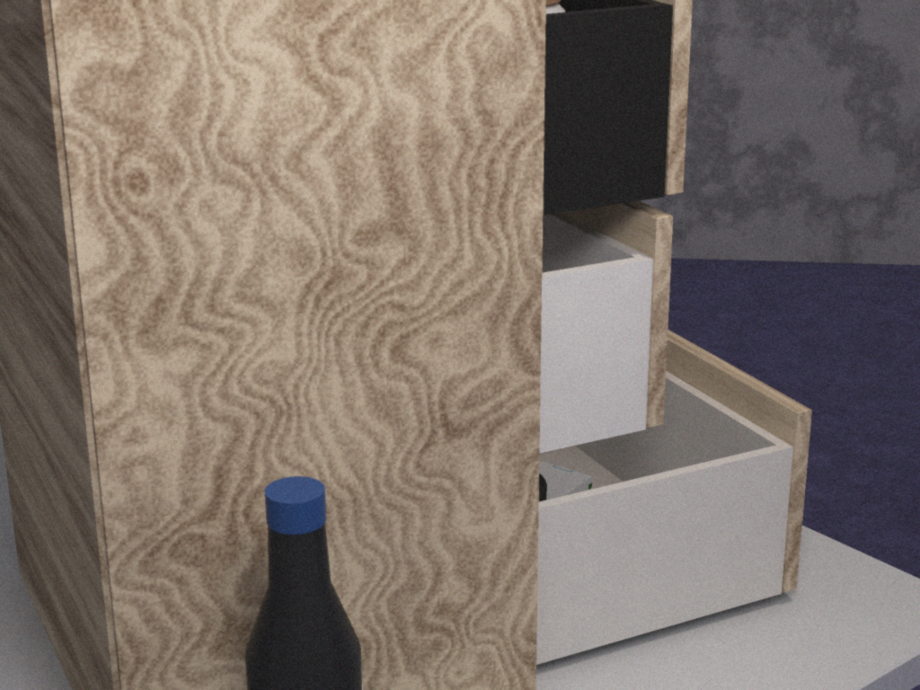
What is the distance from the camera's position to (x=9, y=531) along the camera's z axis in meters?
1.199

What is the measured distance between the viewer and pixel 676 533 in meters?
1.019

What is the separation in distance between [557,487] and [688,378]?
0.132m

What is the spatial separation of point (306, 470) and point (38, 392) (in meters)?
0.183

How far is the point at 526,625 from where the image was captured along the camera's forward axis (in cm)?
96.4

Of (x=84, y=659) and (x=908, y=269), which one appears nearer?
(x=84, y=659)

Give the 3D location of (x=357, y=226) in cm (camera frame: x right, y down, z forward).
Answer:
(-5.6, -6.4, 81.8)

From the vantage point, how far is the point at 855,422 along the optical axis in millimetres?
2896

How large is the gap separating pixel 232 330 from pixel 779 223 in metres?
3.134

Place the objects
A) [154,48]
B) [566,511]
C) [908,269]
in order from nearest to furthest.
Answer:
[154,48] → [566,511] → [908,269]

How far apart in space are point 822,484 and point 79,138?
2.112 m

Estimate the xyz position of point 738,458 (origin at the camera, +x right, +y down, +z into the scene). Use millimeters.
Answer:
(188, 77, 1025)

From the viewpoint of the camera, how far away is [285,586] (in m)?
0.755

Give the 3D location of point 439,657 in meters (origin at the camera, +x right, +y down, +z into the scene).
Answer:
(-0.013, 0.194, 0.941)

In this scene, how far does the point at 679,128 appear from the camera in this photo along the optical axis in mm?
910

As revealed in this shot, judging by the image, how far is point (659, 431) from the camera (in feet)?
3.878

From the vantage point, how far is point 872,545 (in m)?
2.446

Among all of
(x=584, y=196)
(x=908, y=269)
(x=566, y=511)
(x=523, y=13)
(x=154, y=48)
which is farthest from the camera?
(x=908, y=269)

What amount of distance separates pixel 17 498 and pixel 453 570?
0.347 m

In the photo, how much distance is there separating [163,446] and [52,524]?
18.0 cm

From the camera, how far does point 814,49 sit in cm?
362.4

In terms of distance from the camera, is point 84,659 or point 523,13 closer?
point 523,13
